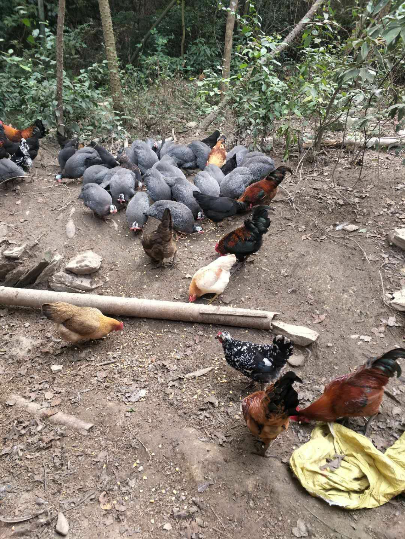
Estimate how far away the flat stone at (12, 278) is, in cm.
492.6
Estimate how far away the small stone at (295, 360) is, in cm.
362.3
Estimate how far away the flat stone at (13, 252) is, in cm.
501.6
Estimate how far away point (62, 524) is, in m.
2.35
